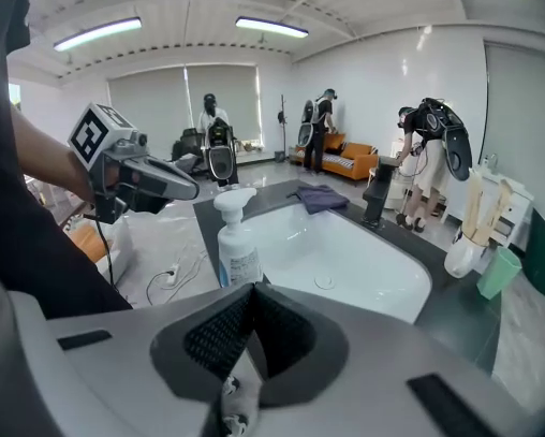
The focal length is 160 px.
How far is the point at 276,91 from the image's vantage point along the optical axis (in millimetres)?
3248

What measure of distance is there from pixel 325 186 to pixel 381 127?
9.160 feet

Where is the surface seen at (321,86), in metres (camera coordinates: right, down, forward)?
(1.129, -2.836, 2.842)

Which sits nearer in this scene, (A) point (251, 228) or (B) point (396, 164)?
(B) point (396, 164)

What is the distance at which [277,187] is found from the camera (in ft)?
2.199

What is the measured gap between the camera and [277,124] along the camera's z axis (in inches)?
142.67

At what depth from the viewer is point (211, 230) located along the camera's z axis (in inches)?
16.32

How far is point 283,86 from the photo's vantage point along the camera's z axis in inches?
127.73

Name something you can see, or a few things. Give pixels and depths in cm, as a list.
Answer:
- bottle (235,243): 19.3 cm

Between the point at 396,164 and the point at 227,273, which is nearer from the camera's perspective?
the point at 227,273

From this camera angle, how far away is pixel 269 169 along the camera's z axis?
352.6cm

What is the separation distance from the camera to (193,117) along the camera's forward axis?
9.310ft

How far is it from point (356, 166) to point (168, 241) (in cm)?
286.7

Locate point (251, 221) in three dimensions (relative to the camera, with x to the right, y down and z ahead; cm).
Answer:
(-6.2, 1.0, 48.2)

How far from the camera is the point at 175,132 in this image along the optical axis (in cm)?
278.5

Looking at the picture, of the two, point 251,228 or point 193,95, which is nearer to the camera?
point 251,228

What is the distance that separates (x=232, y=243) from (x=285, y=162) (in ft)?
13.296

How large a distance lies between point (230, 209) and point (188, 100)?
3.812m
